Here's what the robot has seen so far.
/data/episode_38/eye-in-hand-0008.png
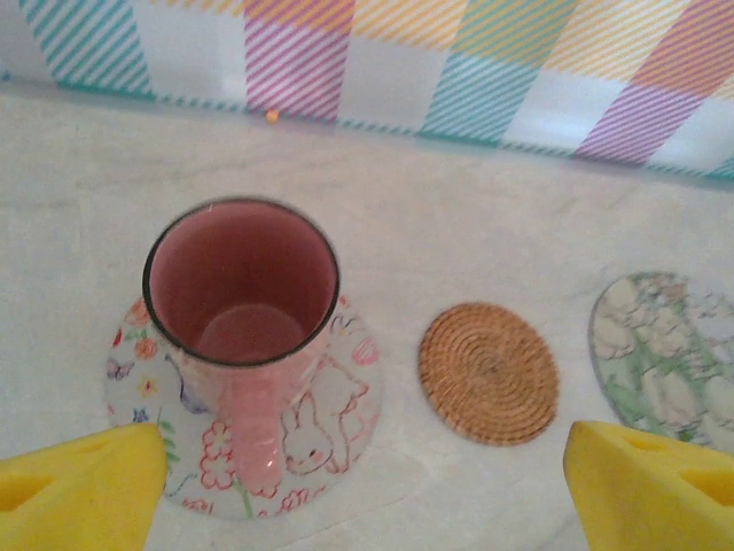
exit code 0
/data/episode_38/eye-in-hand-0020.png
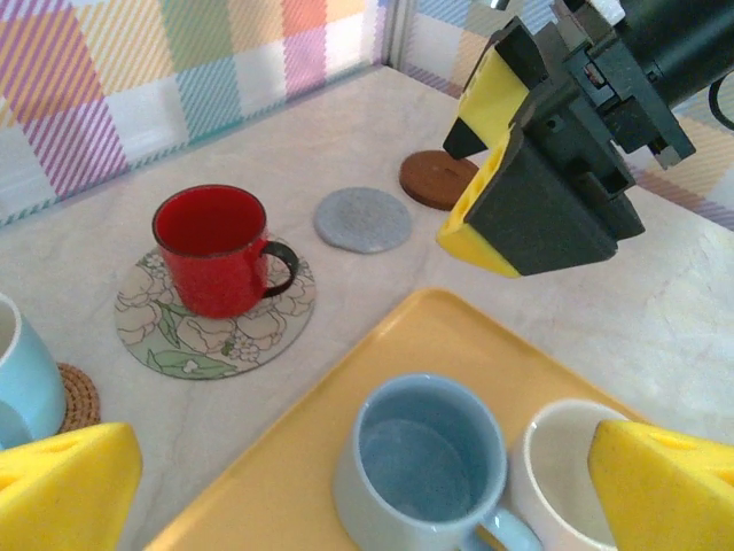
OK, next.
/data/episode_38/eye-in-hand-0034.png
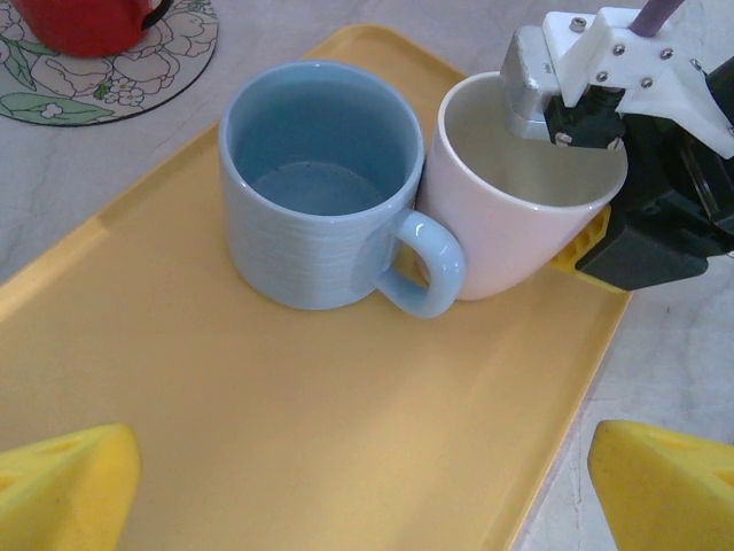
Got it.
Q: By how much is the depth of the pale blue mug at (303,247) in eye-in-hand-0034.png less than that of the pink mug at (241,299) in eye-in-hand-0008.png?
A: 10.2 cm
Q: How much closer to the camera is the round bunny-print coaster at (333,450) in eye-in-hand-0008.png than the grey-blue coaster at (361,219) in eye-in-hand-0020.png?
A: 22.0 cm
